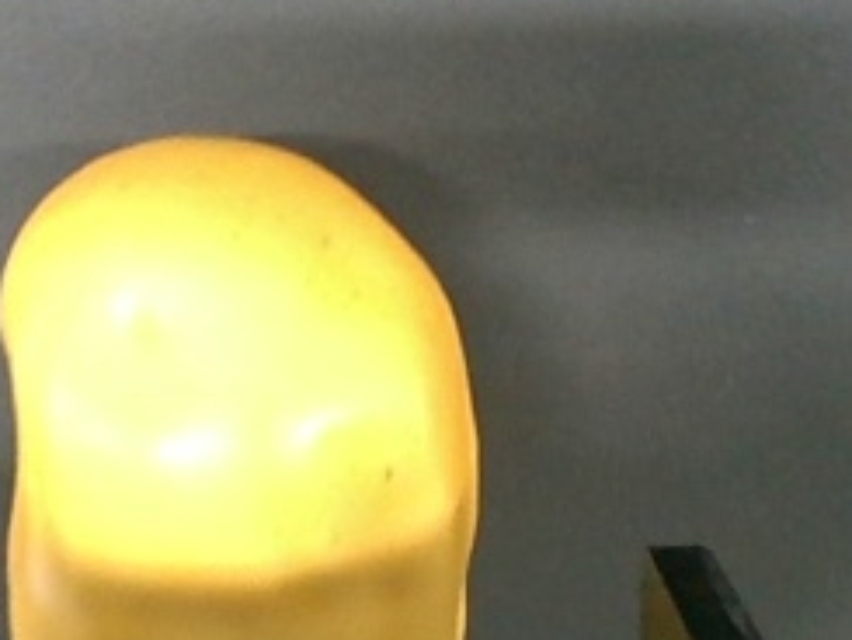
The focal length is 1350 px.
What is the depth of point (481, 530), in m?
0.206
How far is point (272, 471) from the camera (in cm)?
15.3
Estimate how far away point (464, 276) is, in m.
0.198
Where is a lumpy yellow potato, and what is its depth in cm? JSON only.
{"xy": [238, 360], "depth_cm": 15.3}
